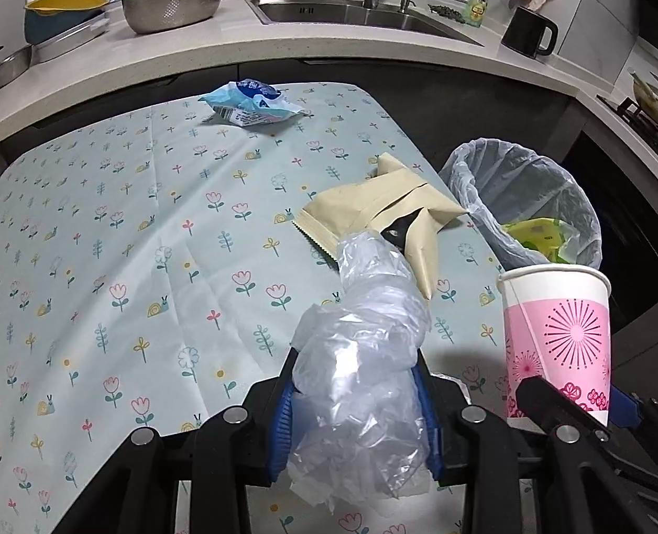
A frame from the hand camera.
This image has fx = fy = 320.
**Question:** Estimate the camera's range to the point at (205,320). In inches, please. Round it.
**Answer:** Around 9 in.

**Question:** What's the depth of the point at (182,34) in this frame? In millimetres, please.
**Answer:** That's 453 mm.

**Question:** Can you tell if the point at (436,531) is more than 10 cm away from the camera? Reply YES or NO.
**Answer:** YES

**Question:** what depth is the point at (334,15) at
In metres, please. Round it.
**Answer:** I'd say 0.80 m.

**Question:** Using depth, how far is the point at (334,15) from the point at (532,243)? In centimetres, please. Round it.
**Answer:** 91 cm or so.

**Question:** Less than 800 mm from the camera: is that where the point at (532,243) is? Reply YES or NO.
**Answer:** YES

